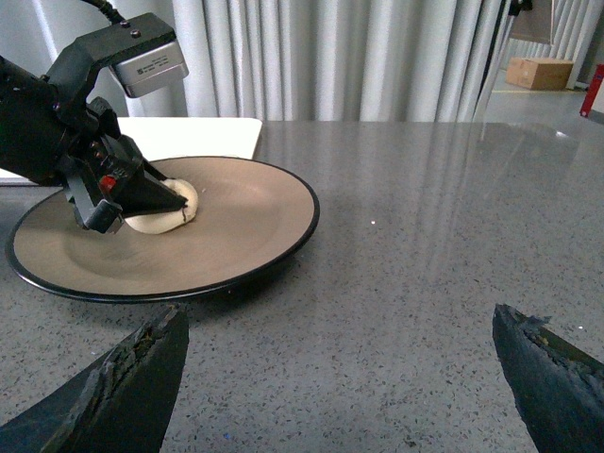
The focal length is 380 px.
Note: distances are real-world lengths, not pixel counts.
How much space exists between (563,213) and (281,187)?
0.31 metres

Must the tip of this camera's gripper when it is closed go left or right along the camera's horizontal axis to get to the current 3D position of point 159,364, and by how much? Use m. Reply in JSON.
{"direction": "left", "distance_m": 0.040}

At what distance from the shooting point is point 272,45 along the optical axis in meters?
0.64

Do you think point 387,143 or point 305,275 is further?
point 387,143

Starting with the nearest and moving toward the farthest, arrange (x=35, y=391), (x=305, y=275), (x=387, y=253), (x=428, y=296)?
(x=35, y=391) → (x=428, y=296) → (x=305, y=275) → (x=387, y=253)

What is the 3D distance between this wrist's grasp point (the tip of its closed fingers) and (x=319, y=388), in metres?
0.13

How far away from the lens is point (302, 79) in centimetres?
70.1

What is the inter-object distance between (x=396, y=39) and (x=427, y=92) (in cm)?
11.4

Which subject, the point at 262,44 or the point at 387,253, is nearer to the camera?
the point at 387,253

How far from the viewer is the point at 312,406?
201mm

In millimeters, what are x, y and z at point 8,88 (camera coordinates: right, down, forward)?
(-170, -83, 216)

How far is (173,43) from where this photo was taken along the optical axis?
24.3 centimetres

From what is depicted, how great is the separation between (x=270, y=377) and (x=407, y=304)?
4.49 inches

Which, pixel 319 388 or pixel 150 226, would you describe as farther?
pixel 150 226

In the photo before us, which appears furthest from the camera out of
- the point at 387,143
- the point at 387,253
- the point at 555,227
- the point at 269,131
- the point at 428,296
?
the point at 269,131

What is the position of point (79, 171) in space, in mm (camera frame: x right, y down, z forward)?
(-149, -40, 249)

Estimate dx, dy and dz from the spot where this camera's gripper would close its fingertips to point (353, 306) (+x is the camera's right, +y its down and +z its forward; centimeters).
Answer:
(2.9, 3.2, 17.0)

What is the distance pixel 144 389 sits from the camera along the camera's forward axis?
7.9 centimetres

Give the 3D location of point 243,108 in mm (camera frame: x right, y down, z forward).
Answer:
(-110, -231, 704)

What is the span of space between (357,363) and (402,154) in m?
0.41

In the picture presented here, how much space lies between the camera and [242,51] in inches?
25.32

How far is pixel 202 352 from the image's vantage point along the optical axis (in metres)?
0.23

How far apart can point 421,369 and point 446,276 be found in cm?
10.3

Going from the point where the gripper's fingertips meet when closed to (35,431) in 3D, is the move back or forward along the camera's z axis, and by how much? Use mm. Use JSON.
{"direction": "back", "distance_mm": 42}

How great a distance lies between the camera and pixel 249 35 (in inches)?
25.07

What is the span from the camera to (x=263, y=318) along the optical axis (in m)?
0.26

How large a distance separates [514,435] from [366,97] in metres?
0.64
